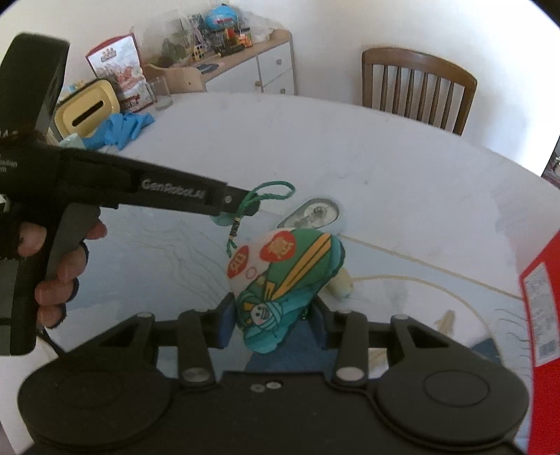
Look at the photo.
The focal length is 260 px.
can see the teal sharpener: no
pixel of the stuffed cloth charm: (284, 273)
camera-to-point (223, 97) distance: 0.525 m
